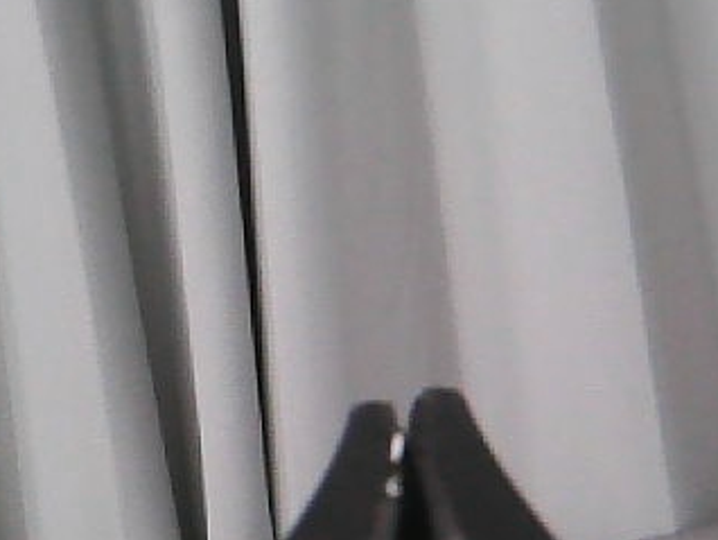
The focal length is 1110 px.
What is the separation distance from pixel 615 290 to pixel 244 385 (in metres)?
0.23

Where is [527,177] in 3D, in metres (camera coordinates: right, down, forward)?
(0.104, -0.057, 0.684)

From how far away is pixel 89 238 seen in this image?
2.140 feet

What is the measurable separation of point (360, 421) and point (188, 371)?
60.2 centimetres

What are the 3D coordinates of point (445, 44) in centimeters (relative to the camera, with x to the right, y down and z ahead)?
(5.5, -14.4, 69.8)

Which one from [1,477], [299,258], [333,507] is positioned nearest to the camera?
[333,507]

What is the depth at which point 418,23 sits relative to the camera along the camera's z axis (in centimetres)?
70.2

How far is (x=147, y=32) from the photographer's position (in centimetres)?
67.1

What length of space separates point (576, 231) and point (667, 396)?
0.368ft

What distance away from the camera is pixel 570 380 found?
0.69m

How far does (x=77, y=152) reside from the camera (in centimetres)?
65.2

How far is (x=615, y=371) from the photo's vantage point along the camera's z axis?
67.4 centimetres

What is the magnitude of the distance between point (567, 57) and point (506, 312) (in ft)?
0.54

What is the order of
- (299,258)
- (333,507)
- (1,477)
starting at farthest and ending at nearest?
(1,477) → (299,258) → (333,507)

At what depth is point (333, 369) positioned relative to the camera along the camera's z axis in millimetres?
669

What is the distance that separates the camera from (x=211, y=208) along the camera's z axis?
65.8 centimetres

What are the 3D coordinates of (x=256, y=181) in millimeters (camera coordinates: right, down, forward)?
(-62, -53, 667)

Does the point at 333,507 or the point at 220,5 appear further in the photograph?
the point at 220,5

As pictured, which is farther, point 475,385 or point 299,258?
point 475,385

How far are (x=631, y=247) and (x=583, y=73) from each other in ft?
0.36

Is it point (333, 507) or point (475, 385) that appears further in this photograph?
point (475, 385)

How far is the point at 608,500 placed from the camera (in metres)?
0.69

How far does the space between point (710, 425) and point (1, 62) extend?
48.5 cm
